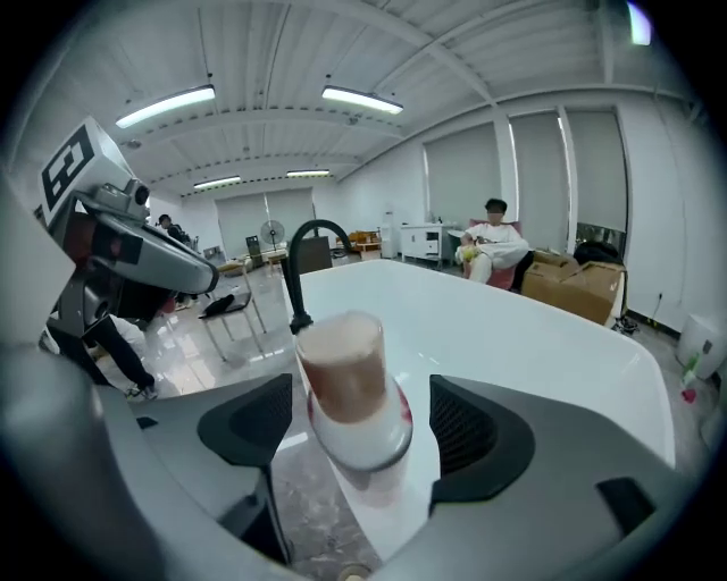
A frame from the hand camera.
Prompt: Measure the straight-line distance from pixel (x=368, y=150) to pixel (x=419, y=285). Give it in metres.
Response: 4.49 m

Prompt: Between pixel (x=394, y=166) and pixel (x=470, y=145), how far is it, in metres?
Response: 1.80 m

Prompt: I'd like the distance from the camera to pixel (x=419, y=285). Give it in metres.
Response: 0.91 m

